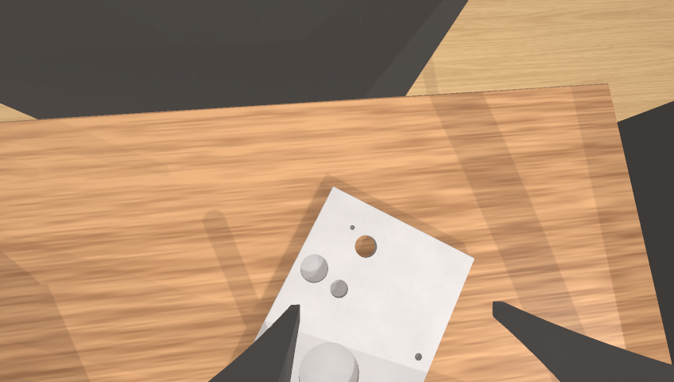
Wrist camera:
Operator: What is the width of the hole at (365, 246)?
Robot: 0.020 m
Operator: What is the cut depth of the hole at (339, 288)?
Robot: 0.008 m
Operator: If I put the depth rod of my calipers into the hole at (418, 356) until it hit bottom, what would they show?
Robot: 0.007 m
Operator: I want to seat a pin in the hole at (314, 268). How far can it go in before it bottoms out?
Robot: 0.006 m
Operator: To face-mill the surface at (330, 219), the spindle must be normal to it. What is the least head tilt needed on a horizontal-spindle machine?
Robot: 90°
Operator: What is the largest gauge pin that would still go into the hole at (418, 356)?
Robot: 0.006 m
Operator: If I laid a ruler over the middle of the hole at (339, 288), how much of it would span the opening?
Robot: 0.016 m
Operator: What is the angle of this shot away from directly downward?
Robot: 9°
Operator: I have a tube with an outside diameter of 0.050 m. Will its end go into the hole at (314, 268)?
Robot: No
